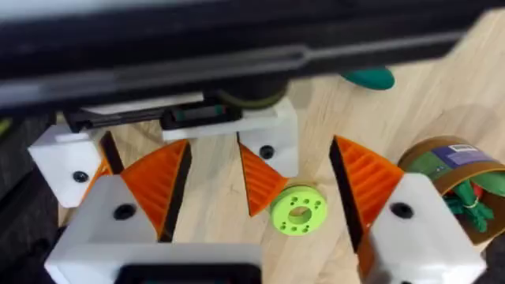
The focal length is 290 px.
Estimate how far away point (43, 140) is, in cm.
20.7
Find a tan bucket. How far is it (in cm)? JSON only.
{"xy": [453, 170], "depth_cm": 36.3}
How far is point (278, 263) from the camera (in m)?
0.527
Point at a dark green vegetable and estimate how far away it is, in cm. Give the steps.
Location: (369, 77)
Opposite edges: (351, 82), (393, 77)
Size in pixels = √((393 - 351)² + (82 - 77)²) = 42 px
Actual size ≈ 5.2 cm
Depth = focal length · actual size / size in pixels = 290 · 5.2 / 42 = 35.9 cm
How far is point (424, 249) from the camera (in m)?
0.103
